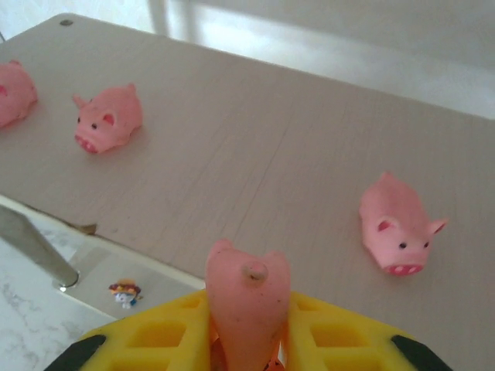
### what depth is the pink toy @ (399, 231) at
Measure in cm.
13.6 cm

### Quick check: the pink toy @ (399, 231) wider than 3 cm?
yes

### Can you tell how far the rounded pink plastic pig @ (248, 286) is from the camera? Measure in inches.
2.9 in

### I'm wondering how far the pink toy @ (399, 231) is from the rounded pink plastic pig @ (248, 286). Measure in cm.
9.2 cm

